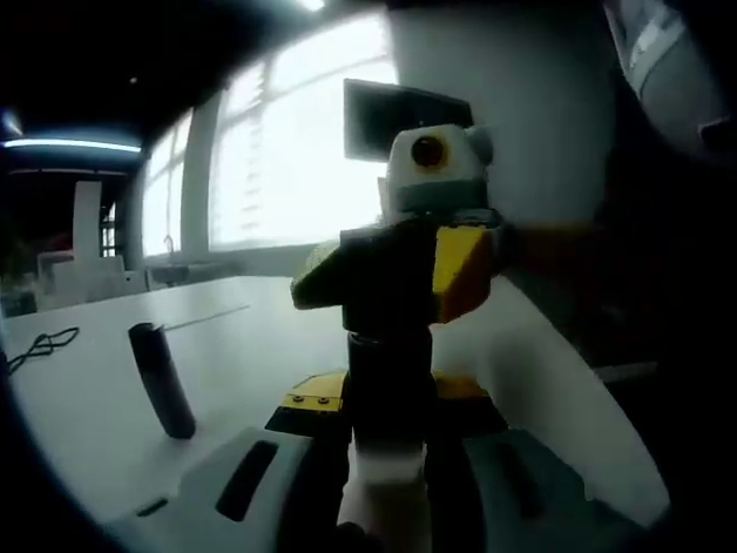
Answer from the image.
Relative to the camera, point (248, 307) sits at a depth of 538 mm.
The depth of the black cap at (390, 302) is 84 mm.
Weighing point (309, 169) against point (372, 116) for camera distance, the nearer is point (372, 116).
